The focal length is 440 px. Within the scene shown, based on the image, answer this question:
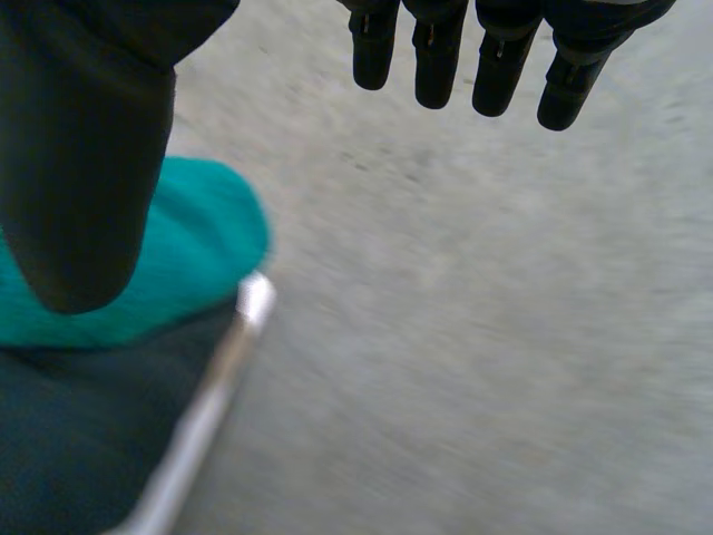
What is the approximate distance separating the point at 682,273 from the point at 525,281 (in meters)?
0.236

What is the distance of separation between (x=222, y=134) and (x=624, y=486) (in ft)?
2.948

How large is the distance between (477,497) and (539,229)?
50.4 cm

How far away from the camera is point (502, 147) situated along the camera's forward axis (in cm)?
59.7

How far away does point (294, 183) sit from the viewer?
614mm

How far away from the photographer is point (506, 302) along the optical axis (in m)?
0.668

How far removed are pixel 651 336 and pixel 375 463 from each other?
49.9 cm

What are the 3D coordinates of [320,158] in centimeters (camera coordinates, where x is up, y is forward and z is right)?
(14.4, 60.3, -4.4)

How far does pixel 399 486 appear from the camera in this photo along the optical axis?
0.790m

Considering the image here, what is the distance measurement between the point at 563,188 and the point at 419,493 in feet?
1.902

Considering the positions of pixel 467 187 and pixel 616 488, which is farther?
pixel 616 488

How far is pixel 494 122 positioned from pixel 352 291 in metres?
0.309

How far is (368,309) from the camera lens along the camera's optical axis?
67.3 centimetres

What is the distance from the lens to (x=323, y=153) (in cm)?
60.1

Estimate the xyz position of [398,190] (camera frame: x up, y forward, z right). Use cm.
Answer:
(10.3, 61.6, 6.4)

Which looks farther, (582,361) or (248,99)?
(582,361)

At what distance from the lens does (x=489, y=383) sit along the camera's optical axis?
71.4 cm

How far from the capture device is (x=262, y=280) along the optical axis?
64.2cm

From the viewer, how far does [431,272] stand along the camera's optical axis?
0.654 metres

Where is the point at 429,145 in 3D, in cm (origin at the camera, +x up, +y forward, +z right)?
(16.1, 59.7, 10.4)

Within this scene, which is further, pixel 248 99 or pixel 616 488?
pixel 616 488
